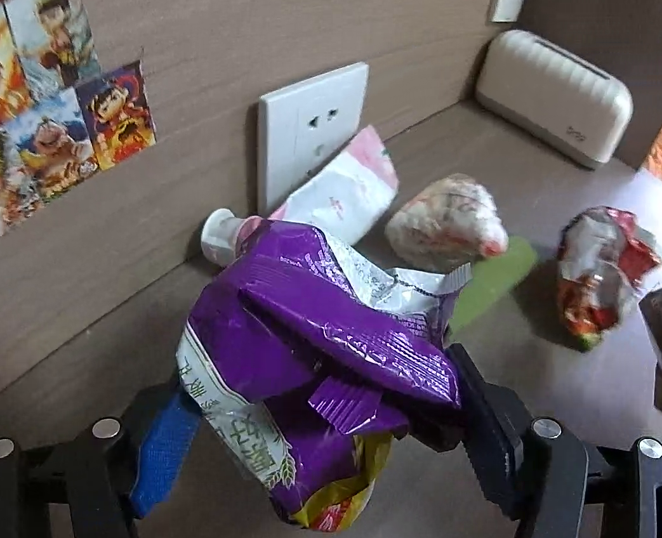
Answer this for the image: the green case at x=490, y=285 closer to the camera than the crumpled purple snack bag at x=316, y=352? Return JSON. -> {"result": false}
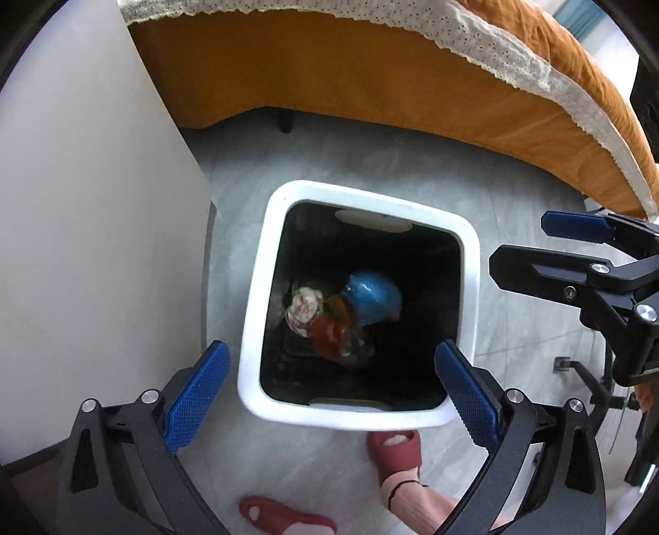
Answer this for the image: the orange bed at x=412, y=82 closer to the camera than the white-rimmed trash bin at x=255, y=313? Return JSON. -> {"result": false}
